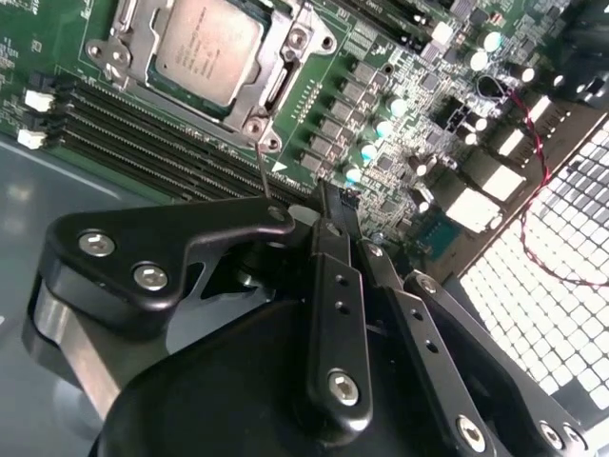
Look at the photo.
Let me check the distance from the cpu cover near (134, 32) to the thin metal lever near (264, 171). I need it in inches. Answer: 3.5in
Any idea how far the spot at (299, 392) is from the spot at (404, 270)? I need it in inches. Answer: 6.4in
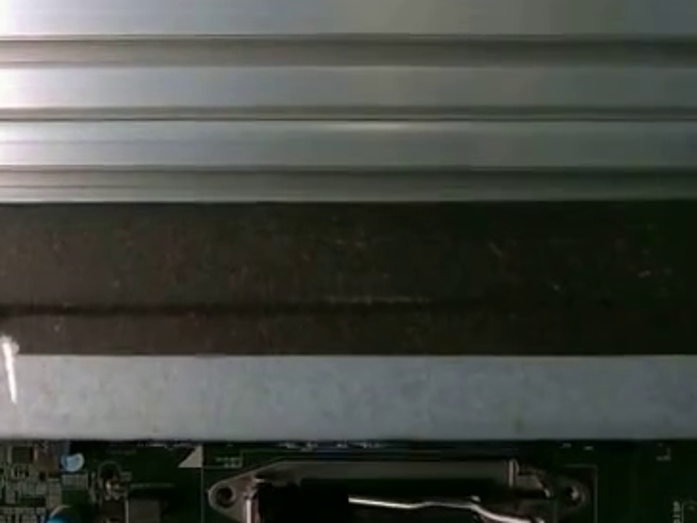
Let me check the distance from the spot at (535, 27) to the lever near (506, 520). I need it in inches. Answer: 5.7in
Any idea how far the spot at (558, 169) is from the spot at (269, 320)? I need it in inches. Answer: 7.9in
